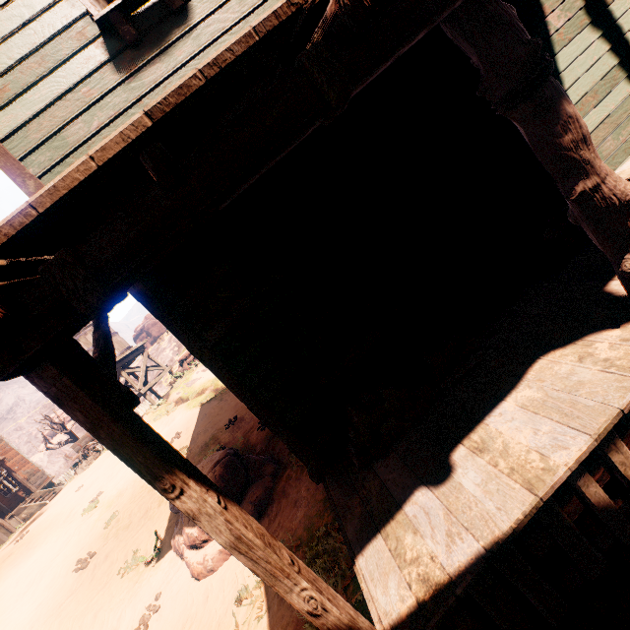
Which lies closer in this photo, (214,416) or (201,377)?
(214,416)

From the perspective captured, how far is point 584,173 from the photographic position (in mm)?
2025

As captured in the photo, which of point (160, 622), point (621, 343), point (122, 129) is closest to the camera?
point (122, 129)

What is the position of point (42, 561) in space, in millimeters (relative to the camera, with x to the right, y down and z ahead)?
(-9032, 8183, 10453)

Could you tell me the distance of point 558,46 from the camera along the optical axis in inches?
158

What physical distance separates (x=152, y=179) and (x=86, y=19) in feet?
9.28

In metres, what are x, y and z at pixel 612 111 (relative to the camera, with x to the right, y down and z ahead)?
(3.99, -2.72, 4.22)

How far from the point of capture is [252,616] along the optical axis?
4.12 meters

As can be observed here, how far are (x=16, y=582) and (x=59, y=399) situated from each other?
14.7m

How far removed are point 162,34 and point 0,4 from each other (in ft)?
4.55

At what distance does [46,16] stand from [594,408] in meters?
5.62

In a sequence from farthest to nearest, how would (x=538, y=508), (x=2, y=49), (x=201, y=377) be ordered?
(x=201, y=377)
(x=2, y=49)
(x=538, y=508)

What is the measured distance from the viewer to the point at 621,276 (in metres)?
2.29

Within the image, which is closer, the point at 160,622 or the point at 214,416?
the point at 160,622

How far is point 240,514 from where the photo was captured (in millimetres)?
1751

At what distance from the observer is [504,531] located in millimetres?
1864

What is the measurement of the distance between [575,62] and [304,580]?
6.31 metres

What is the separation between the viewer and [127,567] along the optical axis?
7500mm

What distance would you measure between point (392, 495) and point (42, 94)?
16.0ft

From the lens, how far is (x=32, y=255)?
1.36m

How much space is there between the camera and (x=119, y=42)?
10.1ft

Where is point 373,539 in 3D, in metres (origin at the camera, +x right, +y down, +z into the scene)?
(0.46, 1.77, 2.47)

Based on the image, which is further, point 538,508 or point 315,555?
point 315,555
